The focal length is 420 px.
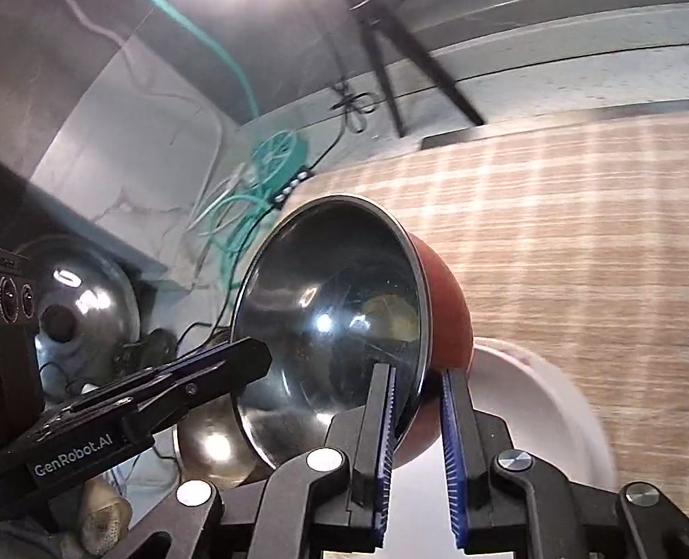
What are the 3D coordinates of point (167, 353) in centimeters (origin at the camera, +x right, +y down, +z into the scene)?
(-27.8, 11.4, 61.1)

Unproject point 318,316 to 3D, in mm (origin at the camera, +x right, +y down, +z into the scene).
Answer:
(-12, 17, 194)

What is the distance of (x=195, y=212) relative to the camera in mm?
679

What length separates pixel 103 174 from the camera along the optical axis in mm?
554

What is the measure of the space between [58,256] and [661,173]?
84.0 centimetres

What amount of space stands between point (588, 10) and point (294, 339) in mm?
435

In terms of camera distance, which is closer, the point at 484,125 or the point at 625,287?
the point at 625,287

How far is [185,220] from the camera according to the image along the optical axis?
0.667m

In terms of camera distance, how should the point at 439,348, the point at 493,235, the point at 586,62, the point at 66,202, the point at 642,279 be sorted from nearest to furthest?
the point at 439,348
the point at 642,279
the point at 493,235
the point at 586,62
the point at 66,202

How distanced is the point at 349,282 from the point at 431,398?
7.9 centimetres

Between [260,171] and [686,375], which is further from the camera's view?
[260,171]

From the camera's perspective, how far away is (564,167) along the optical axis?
0.297m

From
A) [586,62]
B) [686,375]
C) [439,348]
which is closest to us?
[439,348]

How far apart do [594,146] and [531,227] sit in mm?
93

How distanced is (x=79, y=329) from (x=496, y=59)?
750 mm

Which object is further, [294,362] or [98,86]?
[98,86]

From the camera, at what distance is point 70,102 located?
0.497 m

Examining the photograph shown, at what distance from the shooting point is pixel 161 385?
0.502 ft

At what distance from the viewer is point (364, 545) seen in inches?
2.63

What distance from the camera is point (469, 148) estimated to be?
37.5cm

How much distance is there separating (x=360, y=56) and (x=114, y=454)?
21.14 inches

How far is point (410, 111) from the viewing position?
0.509 meters

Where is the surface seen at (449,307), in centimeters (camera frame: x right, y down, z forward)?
(3.2, 0.9, 12.6)
